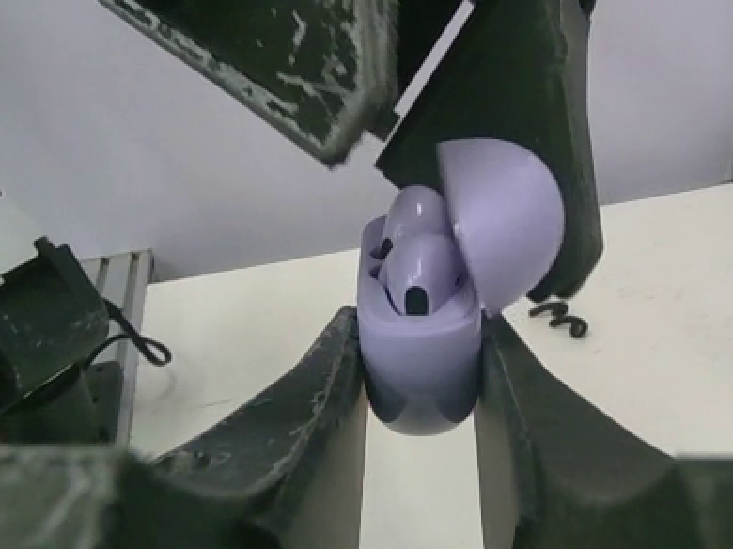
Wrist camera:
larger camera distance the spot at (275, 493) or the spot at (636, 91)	spot at (636, 91)
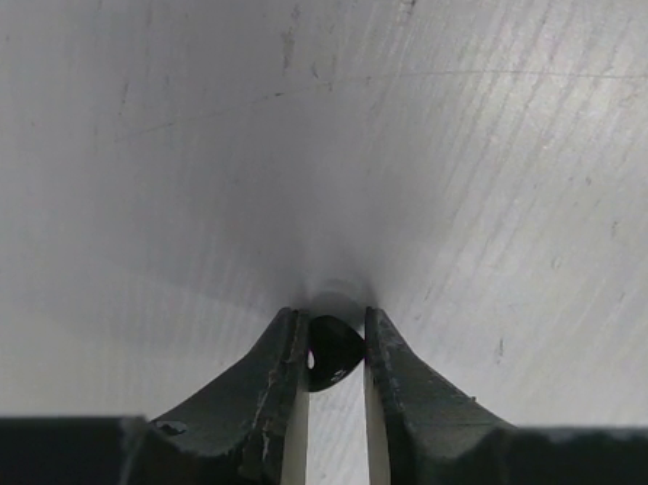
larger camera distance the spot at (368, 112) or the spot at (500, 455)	spot at (368, 112)
